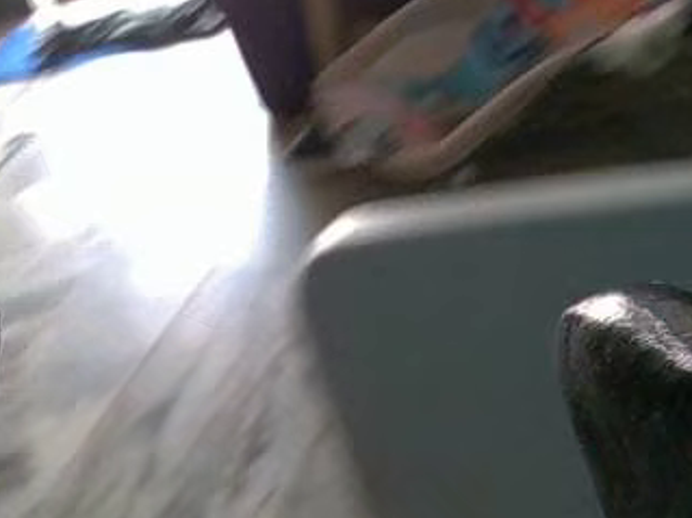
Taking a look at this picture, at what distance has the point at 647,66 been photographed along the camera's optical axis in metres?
1.20

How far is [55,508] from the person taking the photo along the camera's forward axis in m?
1.08

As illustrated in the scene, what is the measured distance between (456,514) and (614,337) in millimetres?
339

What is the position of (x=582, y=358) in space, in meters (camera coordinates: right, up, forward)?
(0.026, -0.011, 0.105)

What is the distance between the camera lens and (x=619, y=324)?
0.10 metres

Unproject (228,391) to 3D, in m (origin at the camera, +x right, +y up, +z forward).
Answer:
(-0.160, -0.180, 1.200)

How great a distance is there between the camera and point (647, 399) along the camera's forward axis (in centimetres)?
8.7

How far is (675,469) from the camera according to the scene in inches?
3.25

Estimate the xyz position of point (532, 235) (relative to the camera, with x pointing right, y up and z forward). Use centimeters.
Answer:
(7.1, 0.9, 35.9)

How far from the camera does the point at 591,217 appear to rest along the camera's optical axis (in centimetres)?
35.3

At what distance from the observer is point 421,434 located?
0.40m

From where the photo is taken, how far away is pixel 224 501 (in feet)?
3.45

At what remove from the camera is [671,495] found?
0.08m
